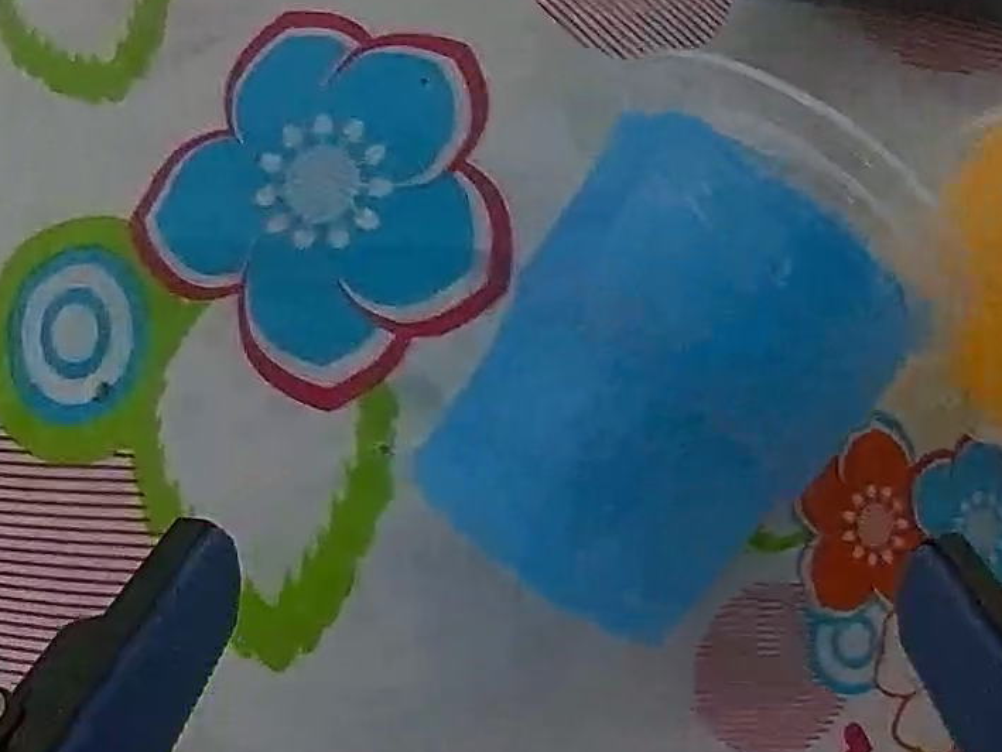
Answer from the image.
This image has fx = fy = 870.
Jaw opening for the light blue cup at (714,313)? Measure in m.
That'd be about 0.059 metres.
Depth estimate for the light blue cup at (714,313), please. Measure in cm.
It's roughly 12.2 centimetres from the lens.
